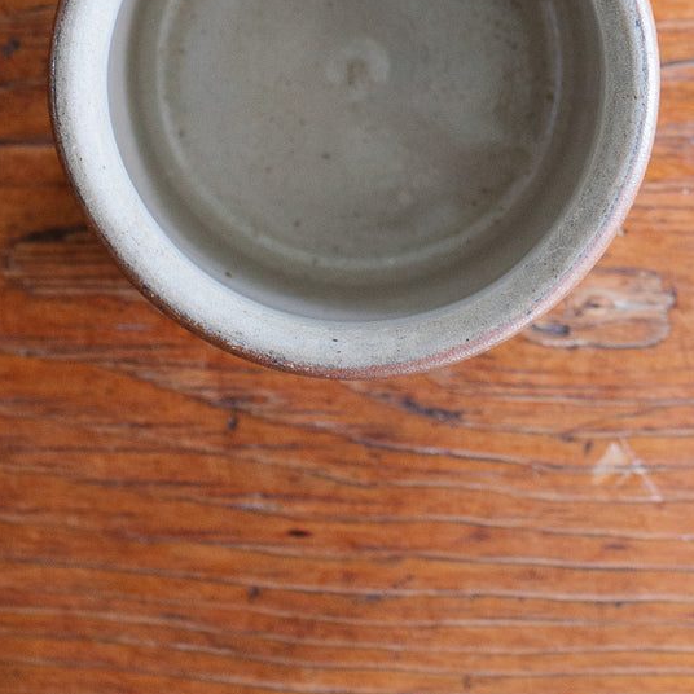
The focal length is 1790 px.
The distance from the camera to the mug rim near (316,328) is 26.2 centimeters.
